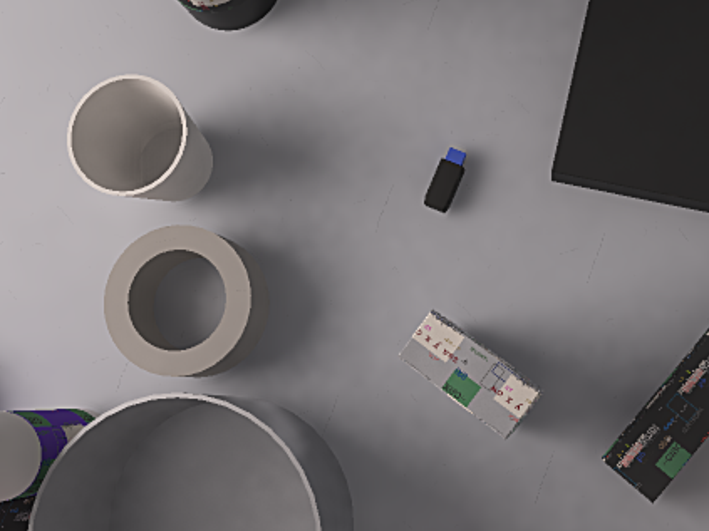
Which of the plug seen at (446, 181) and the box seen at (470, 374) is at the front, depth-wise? The box
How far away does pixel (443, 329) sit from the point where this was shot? Approx. 60.3cm
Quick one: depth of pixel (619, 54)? Approx. 72.2cm
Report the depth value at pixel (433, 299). Approx. 76.2cm
